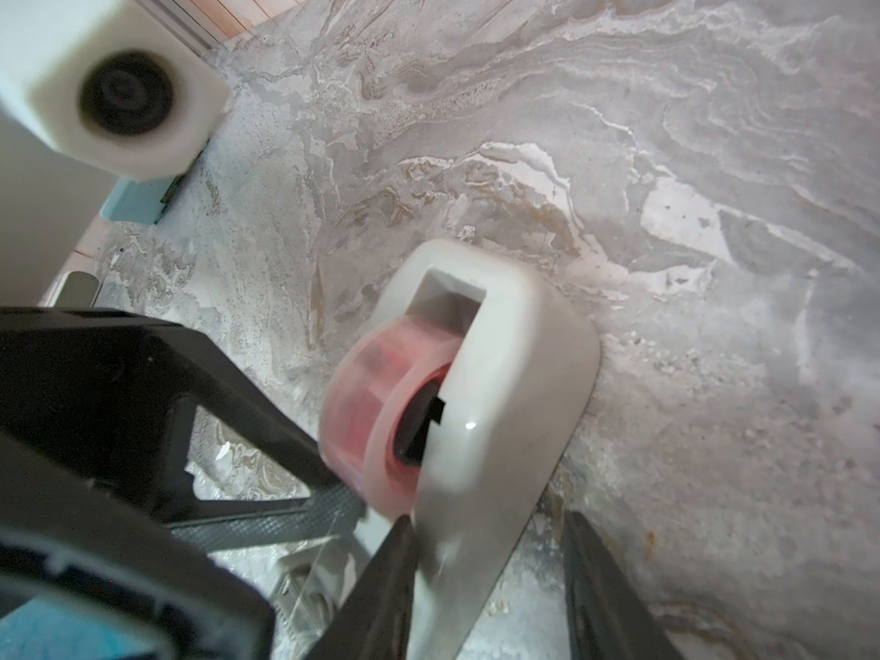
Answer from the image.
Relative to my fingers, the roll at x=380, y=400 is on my left.
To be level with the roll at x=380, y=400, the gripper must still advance 7 mm.
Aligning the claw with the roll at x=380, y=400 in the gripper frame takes 27 mm to the left and 35 mm up.
